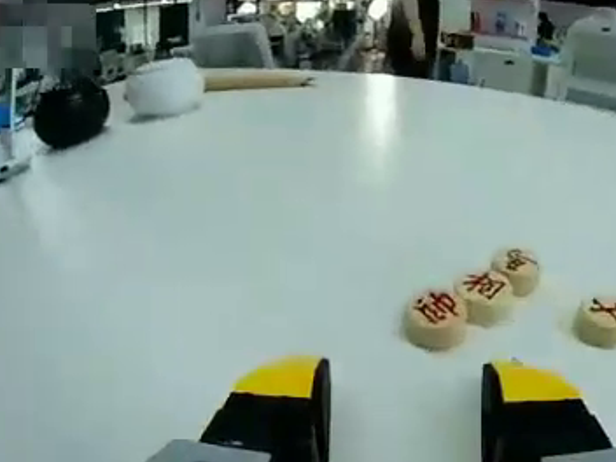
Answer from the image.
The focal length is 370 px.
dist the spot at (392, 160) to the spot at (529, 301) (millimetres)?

201

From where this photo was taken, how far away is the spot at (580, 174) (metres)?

0.270

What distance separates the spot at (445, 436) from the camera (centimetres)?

10.4

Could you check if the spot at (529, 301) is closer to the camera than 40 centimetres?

yes

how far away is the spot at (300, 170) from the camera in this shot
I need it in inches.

12.4

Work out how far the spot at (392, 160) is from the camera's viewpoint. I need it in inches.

12.7

